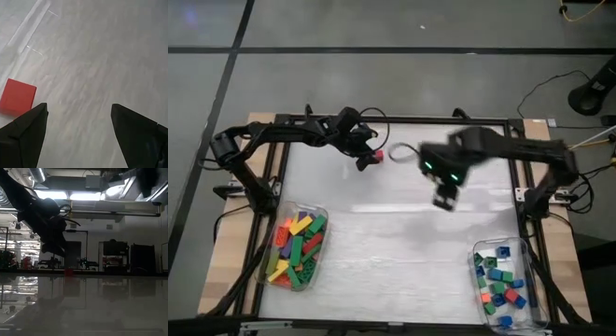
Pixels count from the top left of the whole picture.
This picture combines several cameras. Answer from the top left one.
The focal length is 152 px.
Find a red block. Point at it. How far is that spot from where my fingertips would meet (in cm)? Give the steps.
Where the fingertips would meet: pixel (76, 111), depth: about 11.0 cm
Red block: pixel (18, 96), depth: about 14.3 cm
Forward = object depth - fingertip depth = 14.3 - 11.0 = 3.3 cm
Right of the fingertips: about -5.2 cm
Down from the fingertips: about -0.9 cm
Total distance = sqrt(forward^2 + right^2 + down^2) = sqrt(3.3^2 + (-5.2)^2 + (-0.9)^2) = 6.2 cm
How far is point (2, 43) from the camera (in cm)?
18.5
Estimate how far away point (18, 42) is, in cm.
19.3
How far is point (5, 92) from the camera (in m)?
0.139
